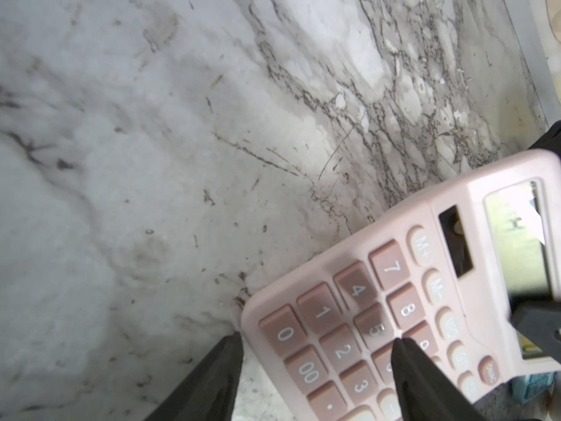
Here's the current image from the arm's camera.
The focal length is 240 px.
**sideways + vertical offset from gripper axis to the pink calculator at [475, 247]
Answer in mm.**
Shift 66 mm to the right and 32 mm up.

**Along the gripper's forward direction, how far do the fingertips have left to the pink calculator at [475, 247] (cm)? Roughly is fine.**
2 cm from the fingertips.

